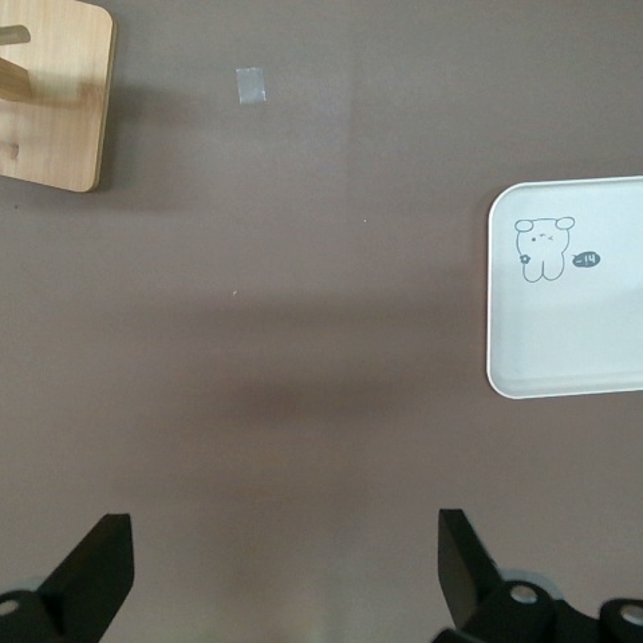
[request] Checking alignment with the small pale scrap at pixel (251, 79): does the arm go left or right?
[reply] For the small pale scrap at pixel (251, 79), it's left.
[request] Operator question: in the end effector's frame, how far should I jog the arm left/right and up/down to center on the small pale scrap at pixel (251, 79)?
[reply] In the gripper's own frame, pointing the fingers straight at the small pale scrap at pixel (251, 79) calls for a shift of 5.4 centimeters to the left and 26.0 centimeters up.
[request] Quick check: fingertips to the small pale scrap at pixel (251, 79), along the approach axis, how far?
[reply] I'd say 32.9 centimeters.
